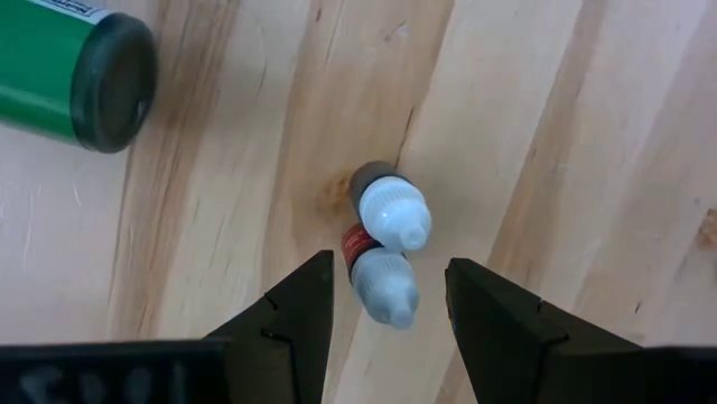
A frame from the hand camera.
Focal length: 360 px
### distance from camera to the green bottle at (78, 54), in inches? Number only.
3.0

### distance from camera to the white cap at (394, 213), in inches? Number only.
3.6

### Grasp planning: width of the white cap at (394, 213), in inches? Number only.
0.6

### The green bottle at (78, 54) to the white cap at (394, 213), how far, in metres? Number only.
0.077

